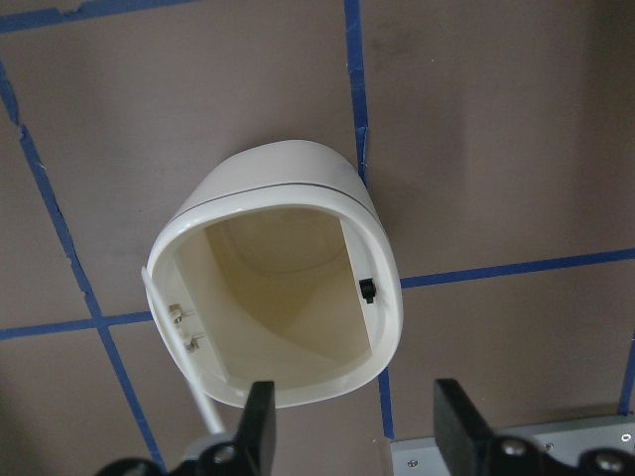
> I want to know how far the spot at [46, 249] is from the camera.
Roughly 0.369 meters.
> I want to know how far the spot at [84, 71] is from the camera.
Roughly 0.312 meters.
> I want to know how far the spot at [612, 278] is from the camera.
Roughly 0.397 meters.
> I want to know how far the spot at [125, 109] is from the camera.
Roughly 0.324 meters.
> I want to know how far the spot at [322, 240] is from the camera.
Roughly 0.369 meters.
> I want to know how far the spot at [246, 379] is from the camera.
Roughly 0.271 meters.
